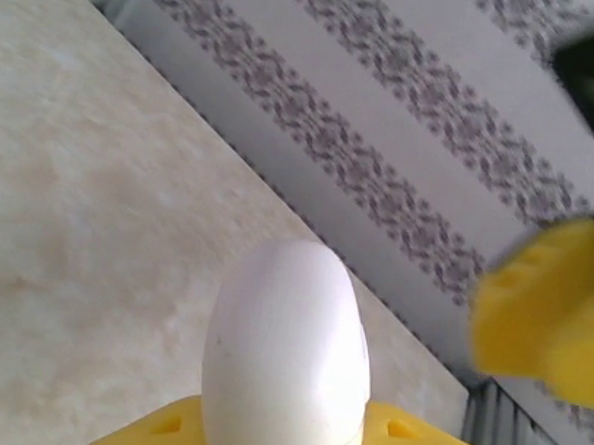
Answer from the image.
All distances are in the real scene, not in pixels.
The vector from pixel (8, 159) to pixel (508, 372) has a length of 41 cm.
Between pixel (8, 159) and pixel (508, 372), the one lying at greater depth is pixel (8, 159).
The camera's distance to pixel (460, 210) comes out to 71 cm.
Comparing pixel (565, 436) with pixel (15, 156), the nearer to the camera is pixel (15, 156).
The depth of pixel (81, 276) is 41 cm.
